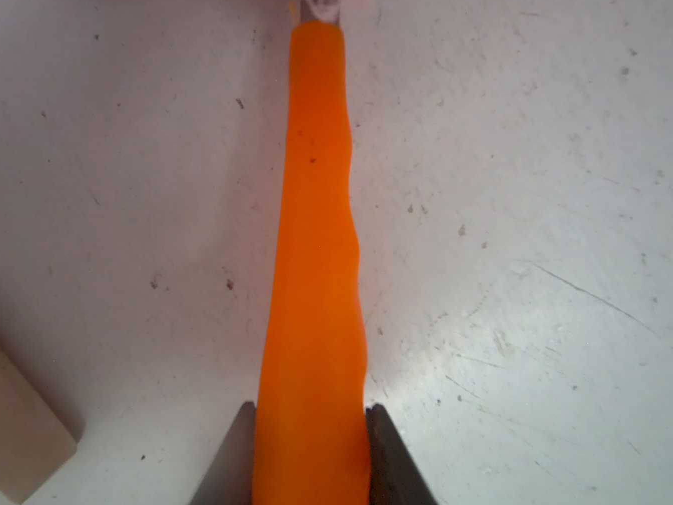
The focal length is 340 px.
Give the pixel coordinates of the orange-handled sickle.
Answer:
[315,198]

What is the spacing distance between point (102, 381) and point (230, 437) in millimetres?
96

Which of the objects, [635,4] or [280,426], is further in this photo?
[635,4]

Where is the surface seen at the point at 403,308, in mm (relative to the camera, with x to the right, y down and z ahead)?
(24, 19, 130)

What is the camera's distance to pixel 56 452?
0.121 meters

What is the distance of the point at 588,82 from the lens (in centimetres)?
12.1

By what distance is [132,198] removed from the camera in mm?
123

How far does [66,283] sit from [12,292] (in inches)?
0.96

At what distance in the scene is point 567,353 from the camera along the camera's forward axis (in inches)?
5.24

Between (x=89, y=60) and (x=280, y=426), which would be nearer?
(x=280, y=426)

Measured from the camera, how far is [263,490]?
65 mm

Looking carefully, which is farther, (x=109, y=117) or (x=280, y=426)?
(x=109, y=117)

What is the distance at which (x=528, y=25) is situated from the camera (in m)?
0.118

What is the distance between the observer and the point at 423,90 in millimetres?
120

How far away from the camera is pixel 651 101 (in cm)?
12.2

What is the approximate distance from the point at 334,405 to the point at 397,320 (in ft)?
0.204

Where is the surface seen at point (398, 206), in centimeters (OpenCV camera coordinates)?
(2.2, -1.6, 12.5)

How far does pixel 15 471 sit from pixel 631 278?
0.749 feet
